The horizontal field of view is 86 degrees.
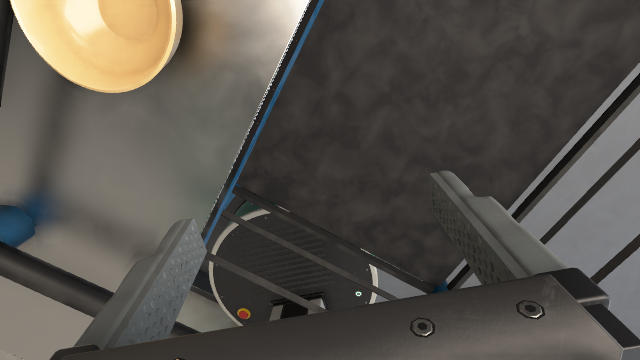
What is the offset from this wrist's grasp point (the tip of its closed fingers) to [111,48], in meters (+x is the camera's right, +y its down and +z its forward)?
(-0.153, -0.115, 0.093)

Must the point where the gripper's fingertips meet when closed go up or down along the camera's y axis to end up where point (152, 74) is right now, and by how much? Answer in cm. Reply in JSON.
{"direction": "up", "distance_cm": 8.6}

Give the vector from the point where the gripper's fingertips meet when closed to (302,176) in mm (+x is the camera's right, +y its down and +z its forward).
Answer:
(-26, -22, 416)

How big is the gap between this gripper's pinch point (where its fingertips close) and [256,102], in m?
0.144

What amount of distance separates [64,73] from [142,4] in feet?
0.237

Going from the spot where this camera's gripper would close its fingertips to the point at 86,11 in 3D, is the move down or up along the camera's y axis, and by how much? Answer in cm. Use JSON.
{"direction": "up", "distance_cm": 13.8}

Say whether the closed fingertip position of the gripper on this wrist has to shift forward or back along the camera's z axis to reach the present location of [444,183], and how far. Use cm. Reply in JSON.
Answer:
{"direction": "back", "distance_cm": 1.9}

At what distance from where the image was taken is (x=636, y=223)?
125.5cm

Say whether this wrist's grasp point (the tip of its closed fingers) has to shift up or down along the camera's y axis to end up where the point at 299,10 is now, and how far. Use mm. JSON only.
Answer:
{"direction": "up", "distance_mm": 138}

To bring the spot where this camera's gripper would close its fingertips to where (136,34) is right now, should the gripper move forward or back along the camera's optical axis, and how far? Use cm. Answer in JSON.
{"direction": "forward", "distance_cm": 9.3}

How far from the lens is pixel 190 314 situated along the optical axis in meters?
1.338

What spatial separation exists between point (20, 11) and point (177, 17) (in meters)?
0.102

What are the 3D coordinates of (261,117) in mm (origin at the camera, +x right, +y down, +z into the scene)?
(-53, -57, 313)

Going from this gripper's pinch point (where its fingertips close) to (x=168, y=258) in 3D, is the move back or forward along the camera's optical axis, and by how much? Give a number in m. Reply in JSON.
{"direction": "back", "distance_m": 0.030}

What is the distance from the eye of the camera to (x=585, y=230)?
1.282 metres

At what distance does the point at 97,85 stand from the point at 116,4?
0.065 m

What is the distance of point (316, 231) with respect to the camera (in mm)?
609

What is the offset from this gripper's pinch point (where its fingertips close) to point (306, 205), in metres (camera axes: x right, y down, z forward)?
(-0.021, 0.028, 0.436)

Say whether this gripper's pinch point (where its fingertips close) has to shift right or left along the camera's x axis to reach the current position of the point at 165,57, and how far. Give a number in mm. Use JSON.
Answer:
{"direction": "left", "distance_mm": 97}

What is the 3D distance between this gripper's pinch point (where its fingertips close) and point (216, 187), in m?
0.170
